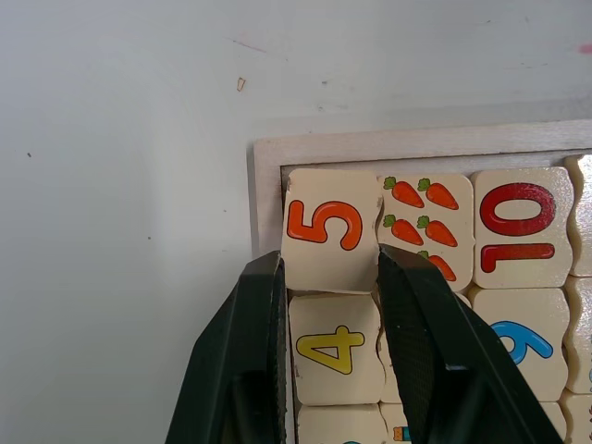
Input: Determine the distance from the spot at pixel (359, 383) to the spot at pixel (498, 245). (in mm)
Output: 60 millimetres
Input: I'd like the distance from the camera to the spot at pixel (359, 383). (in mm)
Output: 116 millimetres
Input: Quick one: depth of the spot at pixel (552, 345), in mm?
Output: 109 millimetres
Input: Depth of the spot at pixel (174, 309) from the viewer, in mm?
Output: 122 millimetres
